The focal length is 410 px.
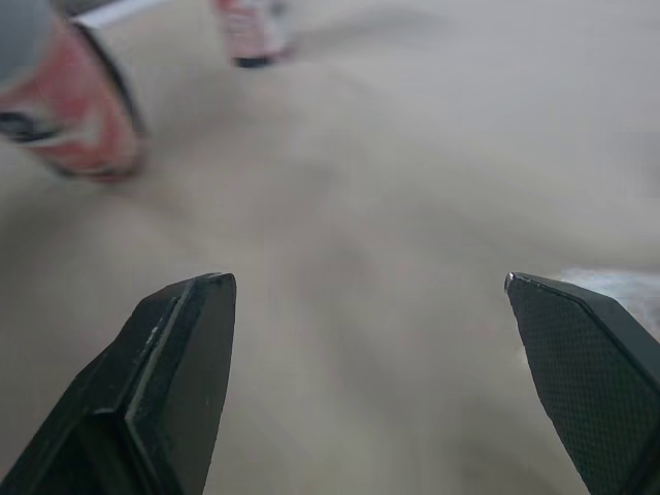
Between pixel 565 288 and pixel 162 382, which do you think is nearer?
pixel 162 382

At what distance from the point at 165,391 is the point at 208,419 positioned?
0.019m

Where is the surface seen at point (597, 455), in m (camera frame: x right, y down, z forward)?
(0.045, 0.035, 0.067)

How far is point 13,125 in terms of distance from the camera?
215 millimetres

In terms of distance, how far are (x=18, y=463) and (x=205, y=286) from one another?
0.123 feet

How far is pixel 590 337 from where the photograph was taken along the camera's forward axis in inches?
2.72

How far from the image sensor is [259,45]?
14.37 inches

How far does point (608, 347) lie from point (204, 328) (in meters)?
0.069

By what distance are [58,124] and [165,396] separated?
234 mm

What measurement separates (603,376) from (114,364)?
0.077m

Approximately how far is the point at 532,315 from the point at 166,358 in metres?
0.076

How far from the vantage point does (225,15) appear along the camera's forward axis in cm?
35.8

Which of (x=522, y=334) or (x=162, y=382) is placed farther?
(x=522, y=334)

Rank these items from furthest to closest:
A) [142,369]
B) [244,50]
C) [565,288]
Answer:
[244,50] > [565,288] > [142,369]

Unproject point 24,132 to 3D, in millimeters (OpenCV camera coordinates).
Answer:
(-171, -64, 221)

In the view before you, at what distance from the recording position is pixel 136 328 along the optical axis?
0.066 metres

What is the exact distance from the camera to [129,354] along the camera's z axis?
6.0 cm

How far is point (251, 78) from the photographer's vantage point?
0.362 meters

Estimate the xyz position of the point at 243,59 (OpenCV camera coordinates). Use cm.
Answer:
(-8.3, -17.8, 37.8)

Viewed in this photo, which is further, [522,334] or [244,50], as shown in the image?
[244,50]

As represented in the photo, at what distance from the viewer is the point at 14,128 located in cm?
21.7

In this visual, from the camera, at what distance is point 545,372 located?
0.277 ft

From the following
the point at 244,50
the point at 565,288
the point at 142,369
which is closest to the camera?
the point at 142,369
